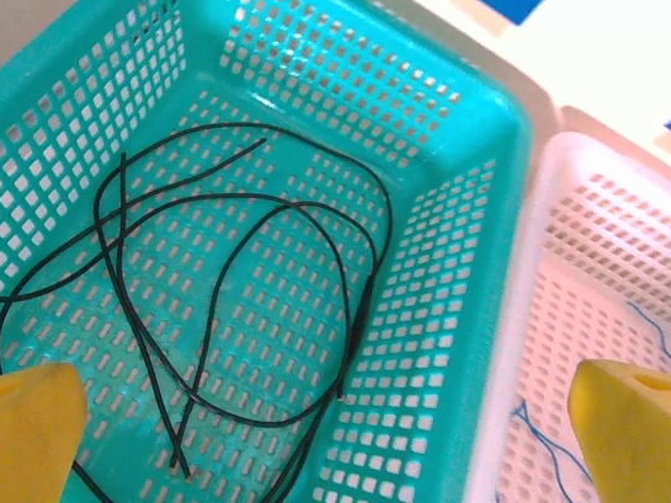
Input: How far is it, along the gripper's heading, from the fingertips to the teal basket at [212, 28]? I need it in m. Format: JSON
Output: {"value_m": 0.299}
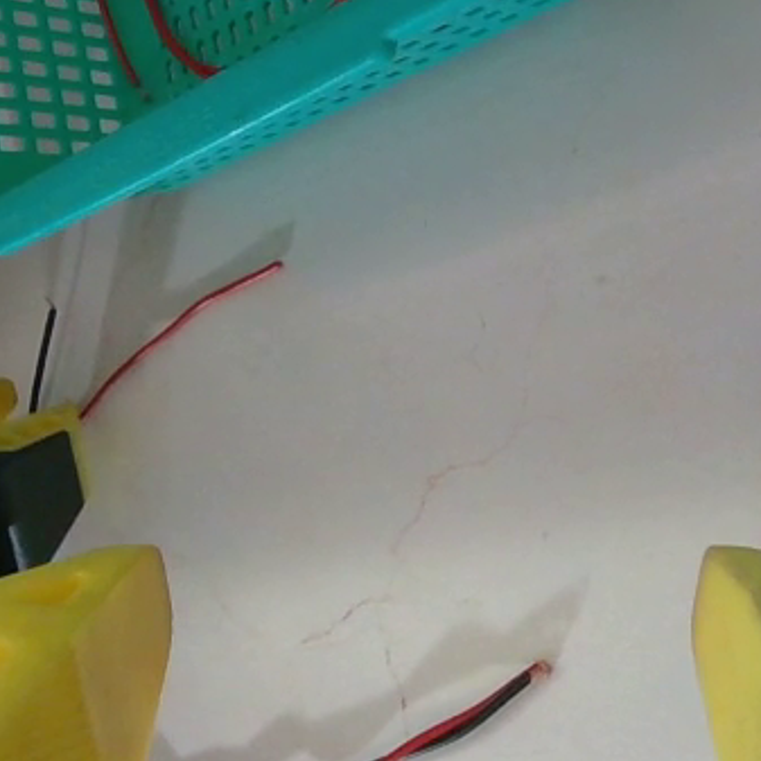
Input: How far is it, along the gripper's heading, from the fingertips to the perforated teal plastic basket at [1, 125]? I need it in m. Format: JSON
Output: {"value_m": 0.241}
